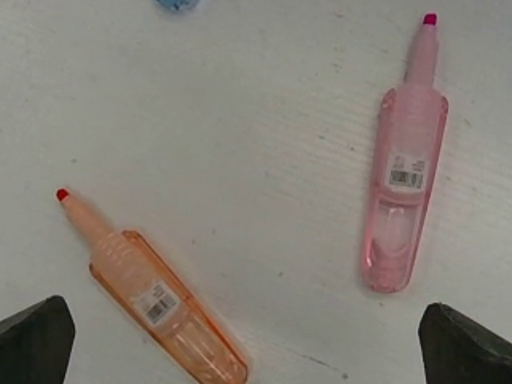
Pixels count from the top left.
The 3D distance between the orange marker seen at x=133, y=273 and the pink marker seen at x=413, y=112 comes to 5.3 inches.
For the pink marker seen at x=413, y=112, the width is 1.0 inches.
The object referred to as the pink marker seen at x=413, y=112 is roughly 4.6 inches long.
